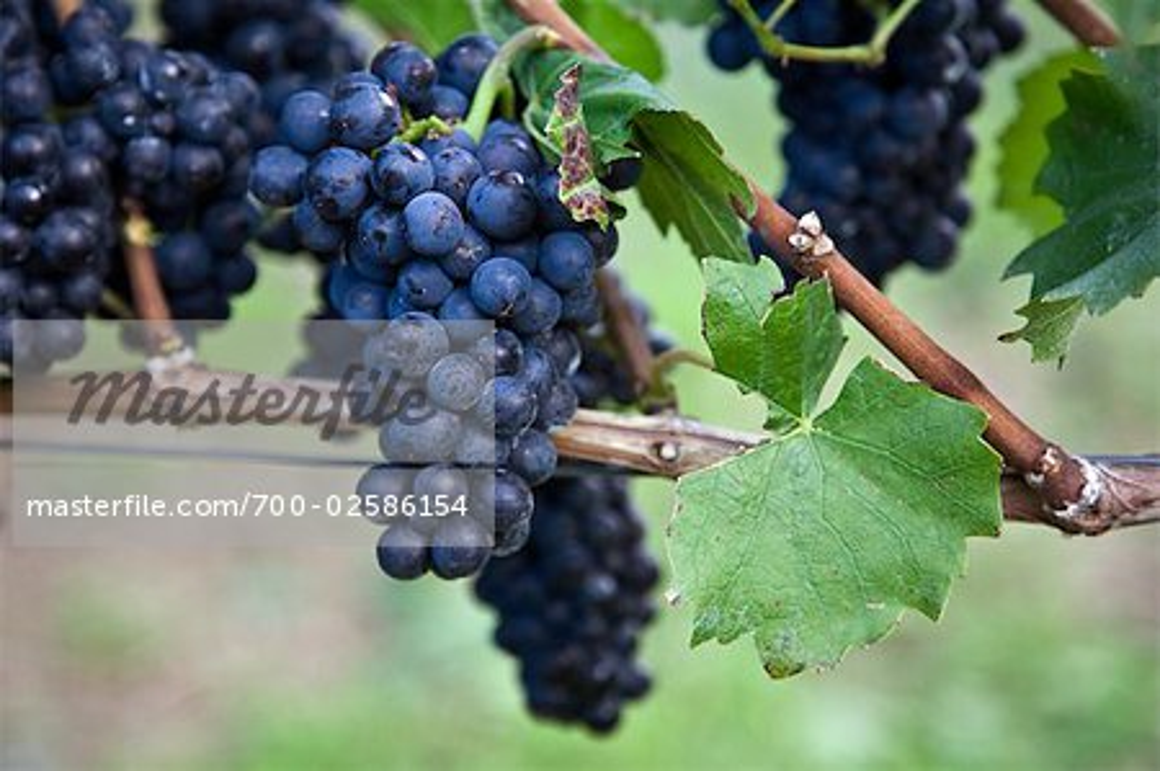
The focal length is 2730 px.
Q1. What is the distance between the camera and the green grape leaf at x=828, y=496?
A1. Looks like 27.0in.

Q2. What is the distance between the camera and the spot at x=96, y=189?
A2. Looks like 30.7in.

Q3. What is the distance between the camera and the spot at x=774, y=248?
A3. Looks like 27.3in.

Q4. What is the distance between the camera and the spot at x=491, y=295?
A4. Looks like 26.5in.

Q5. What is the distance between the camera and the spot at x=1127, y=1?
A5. Looks like 29.2in.

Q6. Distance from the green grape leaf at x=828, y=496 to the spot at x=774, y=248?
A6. I get 2.5in.

